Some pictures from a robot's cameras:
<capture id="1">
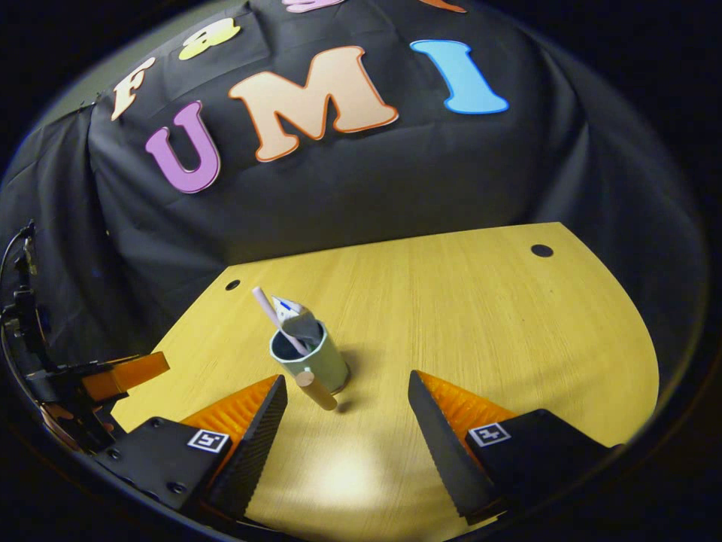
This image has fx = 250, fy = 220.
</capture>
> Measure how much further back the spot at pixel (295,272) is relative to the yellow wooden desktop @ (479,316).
Approximately 11.5 inches
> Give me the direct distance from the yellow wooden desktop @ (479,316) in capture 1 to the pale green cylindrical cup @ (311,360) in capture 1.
Approximately 10.7 inches
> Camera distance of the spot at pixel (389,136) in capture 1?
Approximately 18.7 inches
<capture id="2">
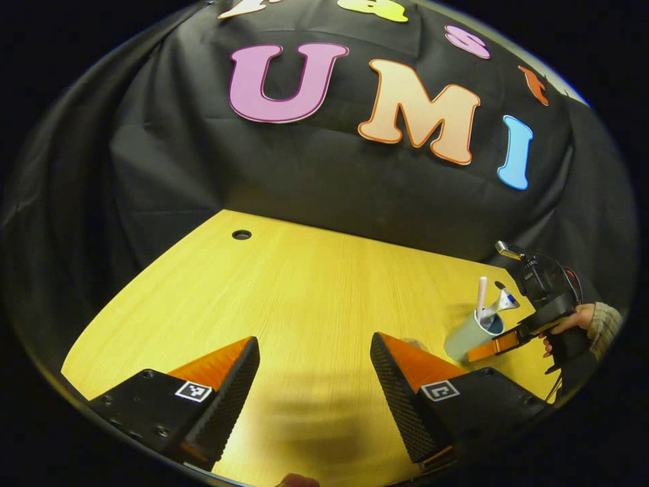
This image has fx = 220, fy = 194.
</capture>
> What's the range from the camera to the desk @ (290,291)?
Approximately 15.5 inches
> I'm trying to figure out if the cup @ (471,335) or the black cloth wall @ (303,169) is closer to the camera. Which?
The cup
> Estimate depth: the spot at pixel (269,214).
Approximately 25.3 inches
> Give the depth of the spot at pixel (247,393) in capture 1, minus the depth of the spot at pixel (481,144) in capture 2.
-13.4 inches
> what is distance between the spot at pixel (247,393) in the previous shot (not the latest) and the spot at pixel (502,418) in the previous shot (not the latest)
Approximately 5.2 inches
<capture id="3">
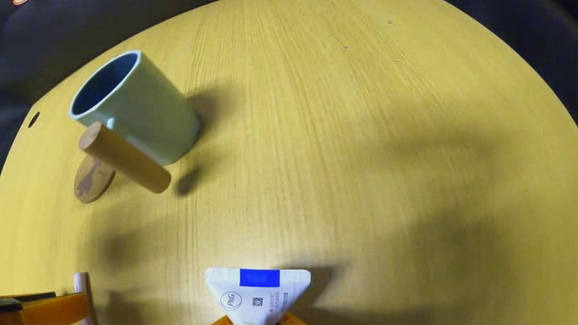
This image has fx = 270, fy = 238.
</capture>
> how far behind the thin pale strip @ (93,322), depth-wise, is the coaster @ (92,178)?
Approximately 3.3 inches
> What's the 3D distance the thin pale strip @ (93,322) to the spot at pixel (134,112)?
Approximately 9.0 inches
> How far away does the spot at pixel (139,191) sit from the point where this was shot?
Approximately 8.4 inches
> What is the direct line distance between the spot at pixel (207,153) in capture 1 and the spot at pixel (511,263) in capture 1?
Approximately 31.2 inches
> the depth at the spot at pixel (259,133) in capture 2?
Approximately 19.3 inches
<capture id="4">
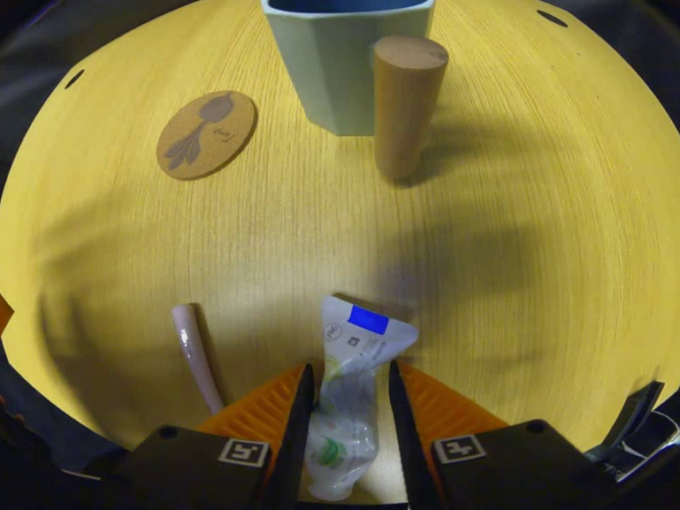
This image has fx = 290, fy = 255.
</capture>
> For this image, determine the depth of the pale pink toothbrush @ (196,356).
Approximately 5.6 inches
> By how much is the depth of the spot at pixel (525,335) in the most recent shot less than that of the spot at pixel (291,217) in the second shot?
20.0 inches
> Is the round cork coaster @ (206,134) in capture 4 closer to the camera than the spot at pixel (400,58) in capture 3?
Yes
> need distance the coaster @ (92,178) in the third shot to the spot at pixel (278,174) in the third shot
Approximately 8.6 inches
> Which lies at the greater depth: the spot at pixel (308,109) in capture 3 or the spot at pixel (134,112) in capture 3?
The spot at pixel (308,109) in capture 3
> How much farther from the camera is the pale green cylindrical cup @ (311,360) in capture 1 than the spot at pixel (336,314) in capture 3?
4.6 inches
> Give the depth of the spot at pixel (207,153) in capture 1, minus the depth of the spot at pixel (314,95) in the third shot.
9.7 inches
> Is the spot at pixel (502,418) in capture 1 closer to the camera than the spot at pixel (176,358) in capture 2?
Yes
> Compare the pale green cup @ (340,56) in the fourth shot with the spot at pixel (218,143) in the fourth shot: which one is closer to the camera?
The pale green cup @ (340,56) in the fourth shot
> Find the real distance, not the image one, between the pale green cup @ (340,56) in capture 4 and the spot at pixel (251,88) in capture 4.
Approximately 4.5 inches
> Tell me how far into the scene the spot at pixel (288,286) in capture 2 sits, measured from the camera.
Approximately 15.9 inches
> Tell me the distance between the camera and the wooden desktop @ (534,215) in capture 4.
Approximately 5.6 inches
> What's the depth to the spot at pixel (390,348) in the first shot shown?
Approximately 13.9 inches
